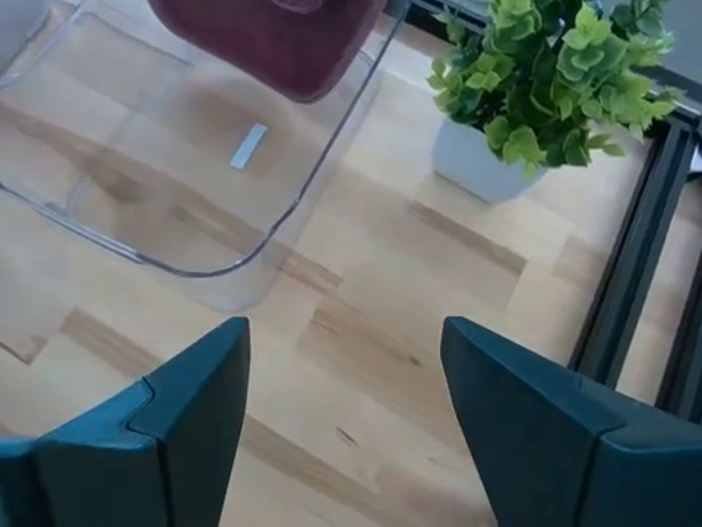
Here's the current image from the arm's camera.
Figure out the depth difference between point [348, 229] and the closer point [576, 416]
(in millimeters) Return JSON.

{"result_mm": 256}

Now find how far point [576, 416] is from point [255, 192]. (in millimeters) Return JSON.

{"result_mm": 283}

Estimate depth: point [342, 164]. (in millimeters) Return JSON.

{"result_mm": 340}

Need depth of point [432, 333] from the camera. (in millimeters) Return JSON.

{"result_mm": 305}

